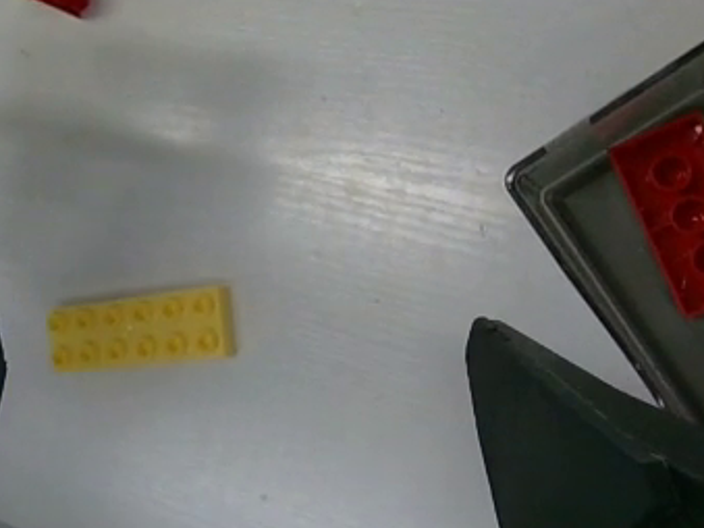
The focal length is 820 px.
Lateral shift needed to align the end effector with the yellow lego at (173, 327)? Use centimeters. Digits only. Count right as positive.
-4
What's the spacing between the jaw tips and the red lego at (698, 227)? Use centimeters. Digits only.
20
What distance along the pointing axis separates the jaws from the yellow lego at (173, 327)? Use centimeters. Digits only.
12
